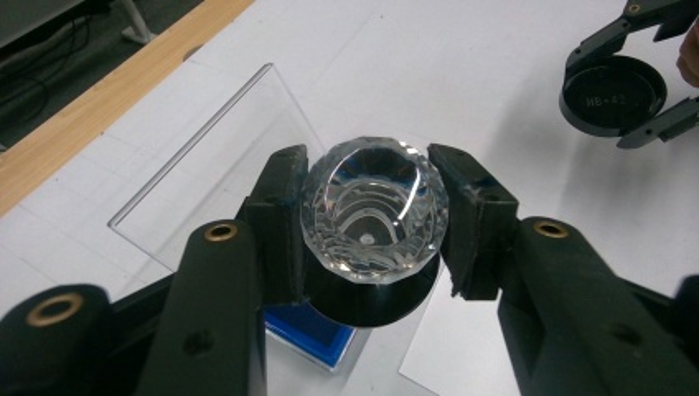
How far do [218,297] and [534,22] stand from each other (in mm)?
451

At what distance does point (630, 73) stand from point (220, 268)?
0.268 meters

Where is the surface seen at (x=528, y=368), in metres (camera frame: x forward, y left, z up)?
(0.070, -0.035, -0.033)

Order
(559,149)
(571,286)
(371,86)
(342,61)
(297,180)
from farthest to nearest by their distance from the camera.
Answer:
(342,61) → (371,86) → (559,149) → (297,180) → (571,286)

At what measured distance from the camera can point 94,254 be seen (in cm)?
26.9

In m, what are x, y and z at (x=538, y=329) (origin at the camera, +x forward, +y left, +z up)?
(0.068, -0.036, -0.025)

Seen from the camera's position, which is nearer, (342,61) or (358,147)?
(358,147)

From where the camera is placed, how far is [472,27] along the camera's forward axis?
1.286 feet

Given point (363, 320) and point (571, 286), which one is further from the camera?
point (363, 320)

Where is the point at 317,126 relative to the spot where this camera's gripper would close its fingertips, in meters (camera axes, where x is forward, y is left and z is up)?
(0.219, 0.034, 0.061)

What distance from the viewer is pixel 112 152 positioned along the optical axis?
325mm

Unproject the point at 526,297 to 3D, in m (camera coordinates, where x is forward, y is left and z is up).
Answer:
(0.073, -0.036, -0.020)

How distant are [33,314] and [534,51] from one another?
1.389 feet

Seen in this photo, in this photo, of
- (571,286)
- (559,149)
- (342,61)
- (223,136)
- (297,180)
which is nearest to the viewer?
(571,286)

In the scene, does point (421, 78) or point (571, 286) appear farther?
point (421, 78)

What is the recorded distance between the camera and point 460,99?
1.091ft

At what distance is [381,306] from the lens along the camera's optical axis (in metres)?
0.106

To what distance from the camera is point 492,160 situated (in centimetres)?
29.3

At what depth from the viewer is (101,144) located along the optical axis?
1.087 ft

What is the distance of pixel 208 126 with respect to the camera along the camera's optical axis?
209 mm

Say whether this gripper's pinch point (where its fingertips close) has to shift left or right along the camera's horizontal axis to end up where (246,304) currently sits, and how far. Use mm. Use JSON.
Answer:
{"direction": "left", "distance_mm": 22}

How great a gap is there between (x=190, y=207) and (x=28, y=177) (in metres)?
0.186

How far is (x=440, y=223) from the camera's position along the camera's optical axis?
93mm

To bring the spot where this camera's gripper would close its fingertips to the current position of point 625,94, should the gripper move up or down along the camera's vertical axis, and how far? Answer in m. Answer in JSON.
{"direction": "up", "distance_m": 0.059}

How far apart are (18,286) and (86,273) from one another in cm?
4.8

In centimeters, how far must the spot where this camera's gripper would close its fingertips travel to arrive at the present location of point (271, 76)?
15.9

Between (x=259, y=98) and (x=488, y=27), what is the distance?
0.945 feet
